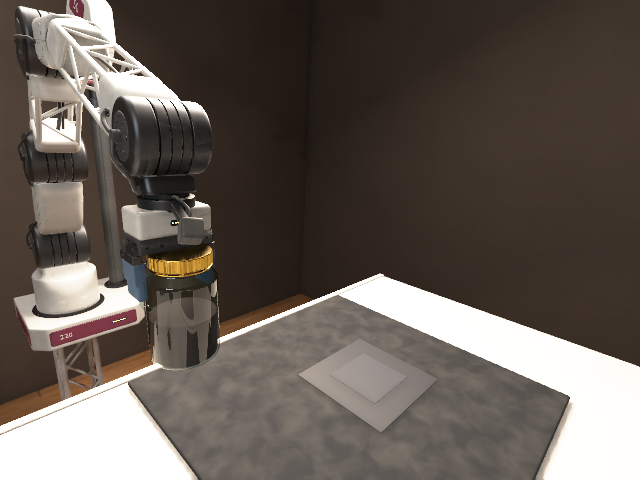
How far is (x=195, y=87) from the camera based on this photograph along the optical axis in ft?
6.75

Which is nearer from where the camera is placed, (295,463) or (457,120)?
(295,463)

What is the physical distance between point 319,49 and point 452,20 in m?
0.97

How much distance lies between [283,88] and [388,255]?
135.5 centimetres

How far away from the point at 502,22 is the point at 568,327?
4.945ft

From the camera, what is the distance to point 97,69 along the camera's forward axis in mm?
472

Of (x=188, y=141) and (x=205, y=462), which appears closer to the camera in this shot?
(x=188, y=141)

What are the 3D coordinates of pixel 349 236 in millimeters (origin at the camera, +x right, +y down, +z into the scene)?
(215, -25, 2632)

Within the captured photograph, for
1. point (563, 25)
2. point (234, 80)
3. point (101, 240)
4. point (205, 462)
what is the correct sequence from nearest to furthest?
point (205, 462), point (563, 25), point (101, 240), point (234, 80)

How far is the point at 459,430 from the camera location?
1.973 feet

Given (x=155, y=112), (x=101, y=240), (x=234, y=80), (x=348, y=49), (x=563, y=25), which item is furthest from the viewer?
(x=348, y=49)

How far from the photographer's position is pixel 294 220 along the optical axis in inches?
112.75

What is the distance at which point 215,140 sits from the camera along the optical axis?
7.289 ft

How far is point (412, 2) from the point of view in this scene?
2023 mm

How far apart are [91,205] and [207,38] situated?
3.666 ft

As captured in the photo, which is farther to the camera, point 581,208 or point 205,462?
point 581,208

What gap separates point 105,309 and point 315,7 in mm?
2339

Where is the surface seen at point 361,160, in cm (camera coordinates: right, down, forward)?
(28.1, -53.8, 244.5)

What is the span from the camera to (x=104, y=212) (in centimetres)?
136.4

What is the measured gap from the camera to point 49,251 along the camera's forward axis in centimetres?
115.1

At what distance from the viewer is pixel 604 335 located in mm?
1661

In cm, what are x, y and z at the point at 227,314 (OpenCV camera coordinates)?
(-66.5, 53.6, 259.8)

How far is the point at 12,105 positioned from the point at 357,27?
1.89 m
